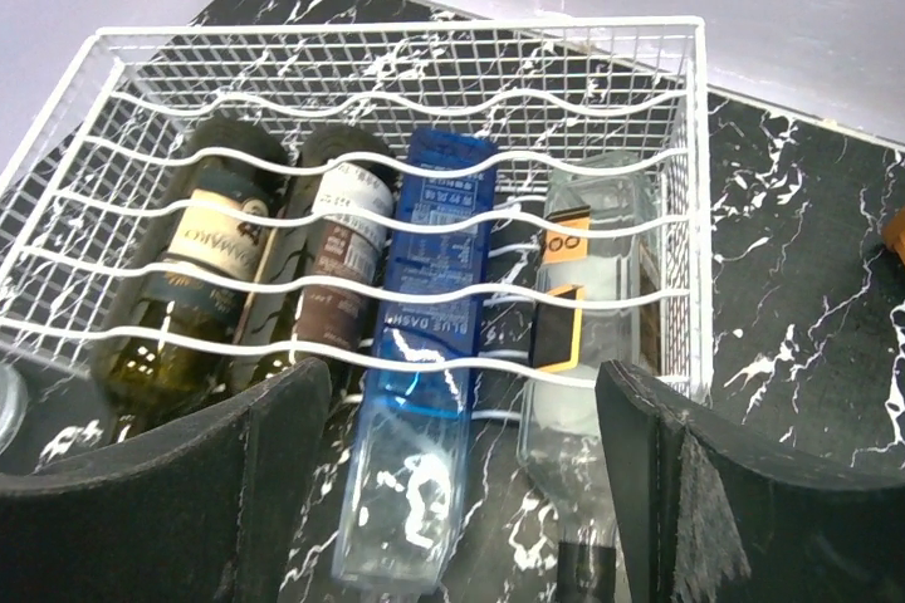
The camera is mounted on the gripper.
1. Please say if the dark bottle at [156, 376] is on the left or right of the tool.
left
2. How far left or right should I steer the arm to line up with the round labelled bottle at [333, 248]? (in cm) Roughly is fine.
9cm left
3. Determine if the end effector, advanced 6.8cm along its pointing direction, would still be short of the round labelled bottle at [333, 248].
yep
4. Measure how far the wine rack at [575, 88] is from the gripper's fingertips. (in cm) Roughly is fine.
approximately 39cm
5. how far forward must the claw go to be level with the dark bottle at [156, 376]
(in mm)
approximately 98mm
